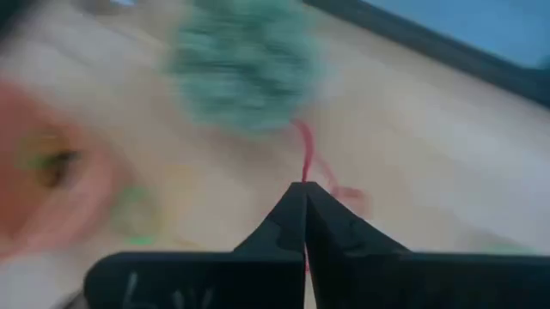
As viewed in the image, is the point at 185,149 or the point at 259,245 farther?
the point at 185,149

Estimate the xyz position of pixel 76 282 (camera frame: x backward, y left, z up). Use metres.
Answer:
(-0.316, 0.225, -0.147)

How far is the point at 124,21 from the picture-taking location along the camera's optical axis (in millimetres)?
412

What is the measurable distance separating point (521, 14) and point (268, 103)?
32.4 centimetres

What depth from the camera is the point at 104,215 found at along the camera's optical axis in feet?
1.09

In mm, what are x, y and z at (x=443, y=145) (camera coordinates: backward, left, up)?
(-297, -182, 9)

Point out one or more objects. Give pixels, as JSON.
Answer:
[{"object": "red band", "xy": [308, 143]}]

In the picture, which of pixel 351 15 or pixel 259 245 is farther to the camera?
pixel 351 15

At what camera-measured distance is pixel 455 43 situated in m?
0.32

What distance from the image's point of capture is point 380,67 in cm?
33.2

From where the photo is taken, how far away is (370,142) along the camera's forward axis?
0.31 meters

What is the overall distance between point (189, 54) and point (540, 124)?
35.8cm

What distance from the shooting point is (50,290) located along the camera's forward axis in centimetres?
31.8

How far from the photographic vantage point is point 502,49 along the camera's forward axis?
311 mm

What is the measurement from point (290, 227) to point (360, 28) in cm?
34.7

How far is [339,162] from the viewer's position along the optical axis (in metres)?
0.31

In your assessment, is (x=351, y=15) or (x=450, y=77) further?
(x=351, y=15)

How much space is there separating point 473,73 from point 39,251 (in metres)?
0.50
